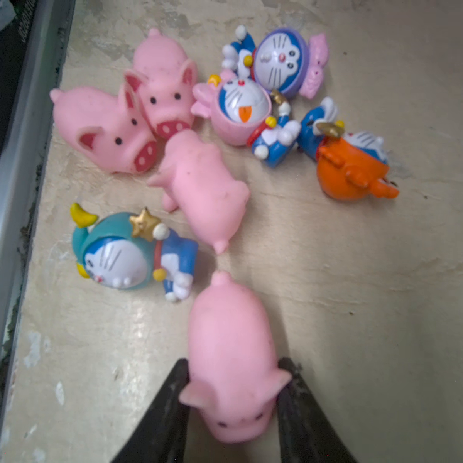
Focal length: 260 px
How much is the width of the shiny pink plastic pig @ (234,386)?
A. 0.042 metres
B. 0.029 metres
B. 0.029 metres
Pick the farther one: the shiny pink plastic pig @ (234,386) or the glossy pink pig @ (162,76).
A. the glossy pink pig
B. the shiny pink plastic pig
A. the glossy pink pig
